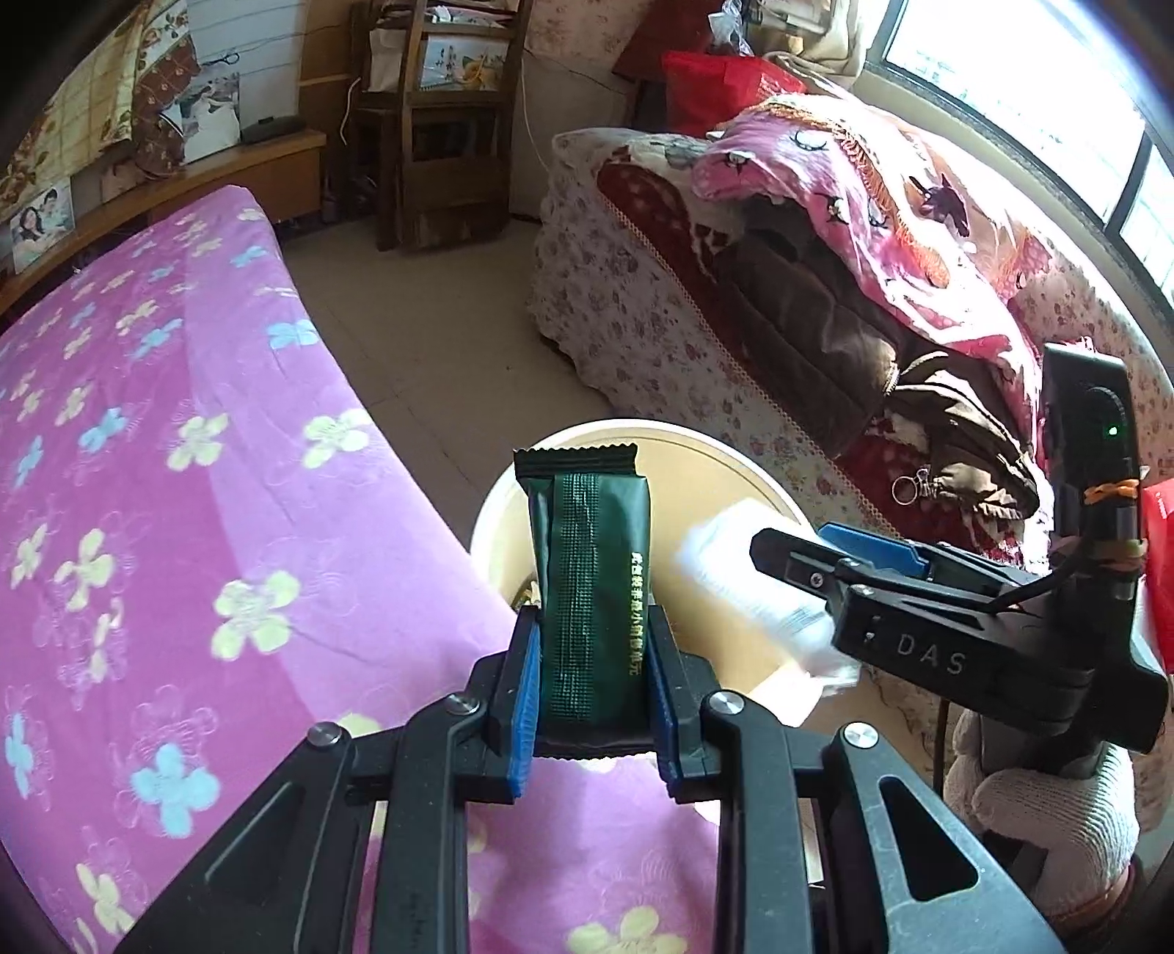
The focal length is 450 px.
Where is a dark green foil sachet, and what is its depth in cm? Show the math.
Position in the image: (588, 494)
Edge pixels: (540, 596), (648, 586)
Size in pixels = sqrt((648 - 540)^2 + (596 - 586)^2) = 108 px
True size ≈ 2.7 cm
Depth = focal length * true size / size in pixels = 450 * 2.7 / 108 = 11.2 cm
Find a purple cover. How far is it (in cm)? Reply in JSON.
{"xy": [226, 568], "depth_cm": 13.7}
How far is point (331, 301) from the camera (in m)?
0.92
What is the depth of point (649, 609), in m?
0.12
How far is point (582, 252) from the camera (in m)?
0.70
